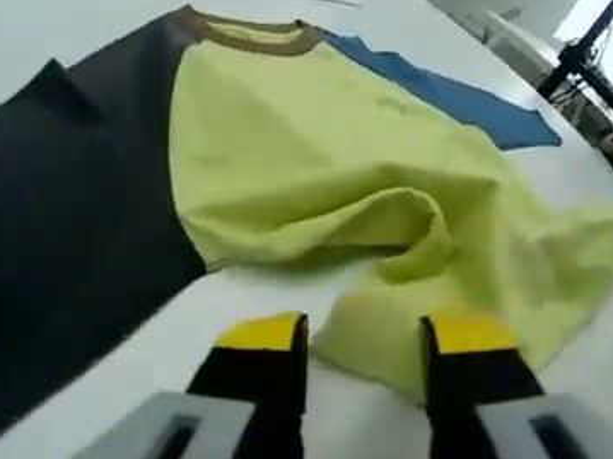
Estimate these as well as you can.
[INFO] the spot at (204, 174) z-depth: 0.162 m
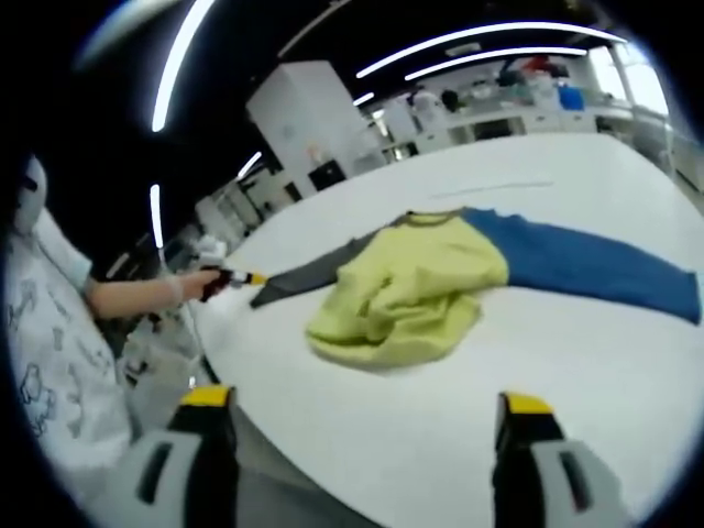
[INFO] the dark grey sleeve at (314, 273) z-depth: 0.494 m
